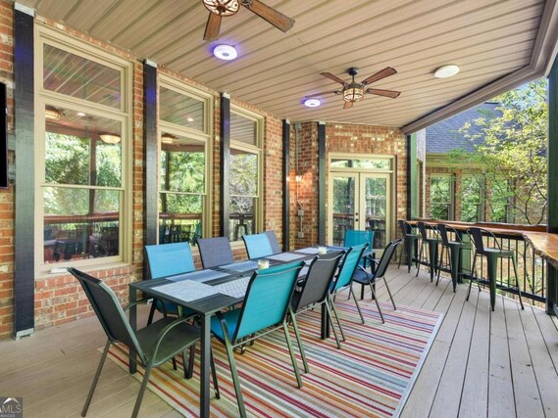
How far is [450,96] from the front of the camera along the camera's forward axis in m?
4.53

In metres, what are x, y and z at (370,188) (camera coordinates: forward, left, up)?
(6.28, -1.98, 0.45)

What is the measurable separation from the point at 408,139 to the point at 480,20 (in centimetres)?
376

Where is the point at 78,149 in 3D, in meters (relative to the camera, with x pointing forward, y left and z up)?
(3.07, 2.18, 0.65)

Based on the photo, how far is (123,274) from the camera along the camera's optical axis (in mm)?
3322

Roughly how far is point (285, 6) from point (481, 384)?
3335mm

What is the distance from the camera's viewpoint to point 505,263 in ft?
25.5

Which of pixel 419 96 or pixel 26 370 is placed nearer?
pixel 26 370

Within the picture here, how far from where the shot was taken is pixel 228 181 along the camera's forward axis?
4602mm

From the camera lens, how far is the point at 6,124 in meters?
2.39

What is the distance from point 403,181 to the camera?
6238 millimetres

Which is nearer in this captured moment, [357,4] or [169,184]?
[357,4]

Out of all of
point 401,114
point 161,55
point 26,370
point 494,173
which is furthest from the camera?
point 494,173

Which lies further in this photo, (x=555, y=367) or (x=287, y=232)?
(x=287, y=232)

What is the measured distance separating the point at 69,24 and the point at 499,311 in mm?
5683

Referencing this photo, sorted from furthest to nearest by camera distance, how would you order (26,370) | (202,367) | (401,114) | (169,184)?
(401,114) → (169,184) → (26,370) → (202,367)

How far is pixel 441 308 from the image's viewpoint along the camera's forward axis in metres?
3.56

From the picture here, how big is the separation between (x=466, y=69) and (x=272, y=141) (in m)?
3.22

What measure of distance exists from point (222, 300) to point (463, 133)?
33.9ft

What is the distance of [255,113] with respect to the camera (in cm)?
526

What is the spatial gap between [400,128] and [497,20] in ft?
12.0

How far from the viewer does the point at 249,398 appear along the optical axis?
183cm

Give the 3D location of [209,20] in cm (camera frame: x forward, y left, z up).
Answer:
(218, 54, 145)
